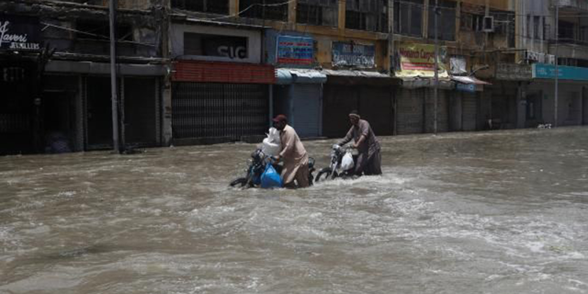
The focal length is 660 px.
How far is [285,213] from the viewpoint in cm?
917

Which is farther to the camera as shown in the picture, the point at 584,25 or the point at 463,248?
the point at 584,25

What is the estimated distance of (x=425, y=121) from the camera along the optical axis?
34.2 meters

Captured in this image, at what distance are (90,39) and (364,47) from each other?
45.5ft

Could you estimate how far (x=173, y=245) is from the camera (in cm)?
729

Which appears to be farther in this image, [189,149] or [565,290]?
[189,149]

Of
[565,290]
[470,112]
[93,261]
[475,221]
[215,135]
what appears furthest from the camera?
[470,112]

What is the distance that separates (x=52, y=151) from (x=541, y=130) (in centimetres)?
2824

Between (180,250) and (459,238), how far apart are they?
3157mm

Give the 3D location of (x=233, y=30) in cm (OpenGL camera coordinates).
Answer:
(-226, 432, -2455)

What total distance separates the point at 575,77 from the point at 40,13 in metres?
37.0

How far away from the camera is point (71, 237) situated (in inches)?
309

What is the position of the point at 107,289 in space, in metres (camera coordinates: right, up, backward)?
(-1.59, -1.21, -5.65)

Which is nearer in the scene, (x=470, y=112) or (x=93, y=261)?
(x=93, y=261)

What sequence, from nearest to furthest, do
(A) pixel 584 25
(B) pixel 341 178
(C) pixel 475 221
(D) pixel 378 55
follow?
(C) pixel 475 221
(B) pixel 341 178
(D) pixel 378 55
(A) pixel 584 25

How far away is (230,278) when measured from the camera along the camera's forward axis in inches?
234

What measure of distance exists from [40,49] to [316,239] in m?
14.1

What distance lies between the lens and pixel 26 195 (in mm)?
11273

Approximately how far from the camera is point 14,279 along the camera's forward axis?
234 inches

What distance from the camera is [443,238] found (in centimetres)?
761

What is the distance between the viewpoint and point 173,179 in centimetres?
1350

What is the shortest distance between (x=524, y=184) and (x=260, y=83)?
14.3m

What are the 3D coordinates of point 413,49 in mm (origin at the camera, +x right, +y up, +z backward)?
(6003, 4916, -33344)
